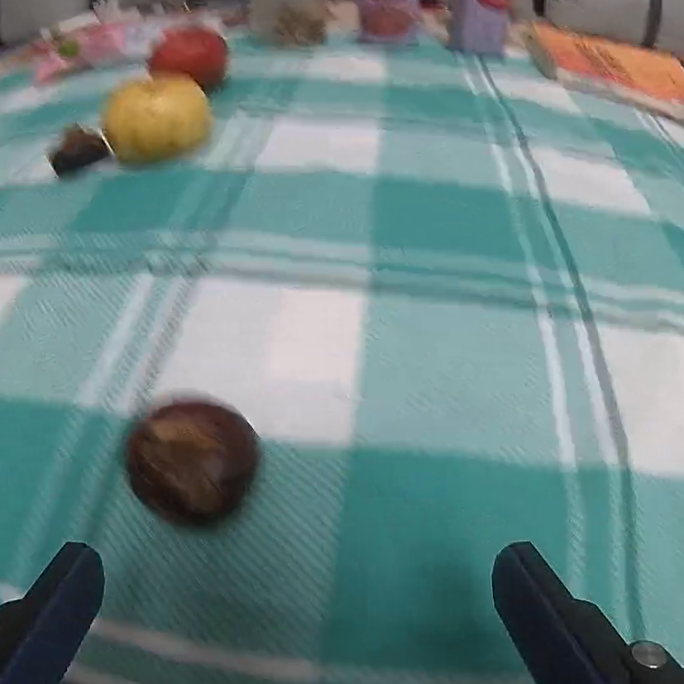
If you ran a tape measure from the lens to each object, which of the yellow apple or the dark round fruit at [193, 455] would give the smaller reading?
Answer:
the dark round fruit
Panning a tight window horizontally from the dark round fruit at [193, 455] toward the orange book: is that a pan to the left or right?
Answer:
right
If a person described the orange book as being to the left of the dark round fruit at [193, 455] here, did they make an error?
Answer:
yes
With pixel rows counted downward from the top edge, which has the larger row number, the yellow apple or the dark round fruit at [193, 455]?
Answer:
the dark round fruit
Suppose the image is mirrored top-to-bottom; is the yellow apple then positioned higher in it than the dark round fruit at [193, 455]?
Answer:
no
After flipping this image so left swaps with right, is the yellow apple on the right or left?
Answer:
right
